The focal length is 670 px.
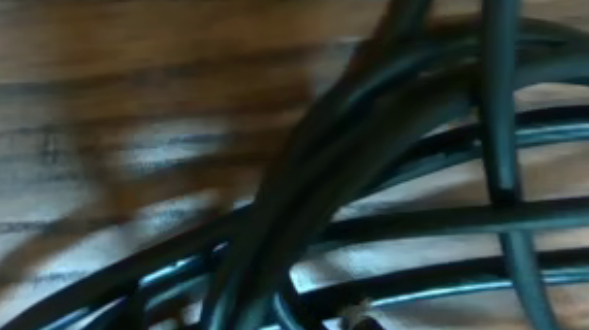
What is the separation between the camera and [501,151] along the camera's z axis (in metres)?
0.10

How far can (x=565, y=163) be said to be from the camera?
107 millimetres

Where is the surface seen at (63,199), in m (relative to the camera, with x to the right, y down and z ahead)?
(-0.034, 0.005, 0.098)

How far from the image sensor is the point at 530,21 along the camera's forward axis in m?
0.10

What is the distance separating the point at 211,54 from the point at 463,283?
5.4 centimetres

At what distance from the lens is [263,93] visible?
94mm

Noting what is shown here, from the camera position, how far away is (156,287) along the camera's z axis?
103 mm

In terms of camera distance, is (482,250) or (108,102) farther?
(482,250)

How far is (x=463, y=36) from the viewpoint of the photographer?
9.3cm

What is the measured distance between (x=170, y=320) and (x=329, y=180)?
3.7 cm

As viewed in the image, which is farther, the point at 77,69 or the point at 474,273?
the point at 474,273

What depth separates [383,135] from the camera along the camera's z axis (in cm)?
9.3

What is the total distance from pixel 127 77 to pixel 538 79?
5.6 centimetres

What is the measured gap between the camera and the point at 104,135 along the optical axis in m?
0.09

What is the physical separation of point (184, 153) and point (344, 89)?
0.03 meters

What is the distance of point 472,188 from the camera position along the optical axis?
4.18 inches

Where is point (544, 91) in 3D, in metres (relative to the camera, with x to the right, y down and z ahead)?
(0.036, -0.011, 0.100)

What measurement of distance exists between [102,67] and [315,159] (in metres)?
0.03

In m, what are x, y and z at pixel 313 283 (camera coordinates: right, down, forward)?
(0.003, 0.019, 0.111)

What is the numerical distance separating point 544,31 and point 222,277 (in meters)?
0.06

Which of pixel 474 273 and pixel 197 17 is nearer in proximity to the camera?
pixel 197 17
